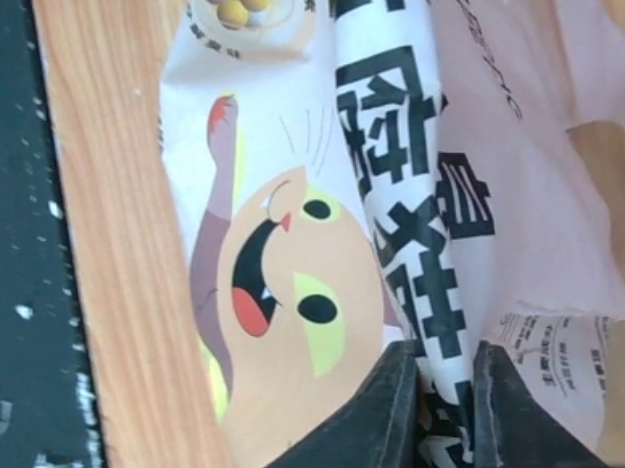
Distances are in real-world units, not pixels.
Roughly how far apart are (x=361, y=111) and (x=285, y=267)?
0.206 ft

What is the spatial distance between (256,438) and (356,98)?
103 millimetres

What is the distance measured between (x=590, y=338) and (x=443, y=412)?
2.79 inches

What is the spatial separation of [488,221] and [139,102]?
0.218 meters

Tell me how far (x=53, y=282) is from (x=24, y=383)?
43 millimetres

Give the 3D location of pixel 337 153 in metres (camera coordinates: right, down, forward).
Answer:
(0.007, -0.019, 0.171)

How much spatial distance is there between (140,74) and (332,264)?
184 millimetres

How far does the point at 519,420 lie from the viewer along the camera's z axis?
0.095m

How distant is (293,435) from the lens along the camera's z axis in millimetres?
179

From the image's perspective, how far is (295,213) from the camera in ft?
0.586

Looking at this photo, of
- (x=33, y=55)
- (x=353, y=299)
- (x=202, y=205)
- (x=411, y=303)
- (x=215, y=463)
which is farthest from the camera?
(x=33, y=55)

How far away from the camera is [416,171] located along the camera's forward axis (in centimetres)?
12.0

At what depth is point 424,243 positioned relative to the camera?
0.119 metres

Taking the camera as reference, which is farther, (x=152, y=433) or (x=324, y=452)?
(x=152, y=433)

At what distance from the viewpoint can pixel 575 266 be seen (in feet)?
0.529

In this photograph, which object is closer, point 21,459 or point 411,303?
point 411,303

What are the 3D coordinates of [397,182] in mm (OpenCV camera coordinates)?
(15, -9, 121)

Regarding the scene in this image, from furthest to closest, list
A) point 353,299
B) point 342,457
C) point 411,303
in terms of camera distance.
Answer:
point 353,299
point 411,303
point 342,457

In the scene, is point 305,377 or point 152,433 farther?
point 152,433

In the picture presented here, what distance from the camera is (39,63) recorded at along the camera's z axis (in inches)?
13.02

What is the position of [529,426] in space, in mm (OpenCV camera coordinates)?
(30, 27, 93)

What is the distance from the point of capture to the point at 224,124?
199 mm

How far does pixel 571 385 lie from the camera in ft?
0.531
